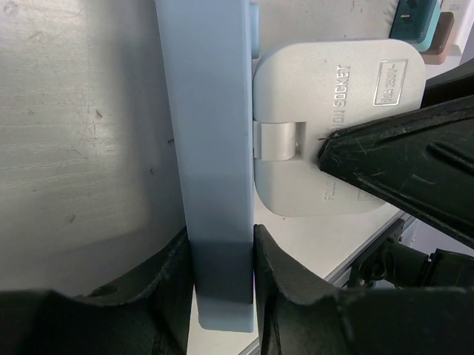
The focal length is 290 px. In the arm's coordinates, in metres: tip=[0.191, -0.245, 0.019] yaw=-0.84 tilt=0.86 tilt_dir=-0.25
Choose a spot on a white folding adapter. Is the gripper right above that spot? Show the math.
White folding adapter: at (318, 88)
Where the gripper would land: (209, 217)
Gap right in the image ≈ 0.007 m
Gap up in the image ≈ 0.071 m
Image right, in the arm's axes = (cos(yaw), sin(yaw)) = (cos(-0.84), sin(-0.84)) = (0.667, -0.745)
Image up, in the arm's axes = (-sin(yaw), cos(yaw)) = (0.745, 0.667)
Move = gap right × image right + gap up × image up = 0.007 × (0.667, -0.745) + 0.071 × (0.745, 0.667) = (0.058, 0.042) m
Goal = tip + move = (0.191, -0.245) + (0.058, 0.042) = (0.249, -0.203) m
Length of the move = √(0.058² + 0.042²) = 0.072 m
Lined up (within 0.02 m)? 0.072 ≥ 0.02, so no
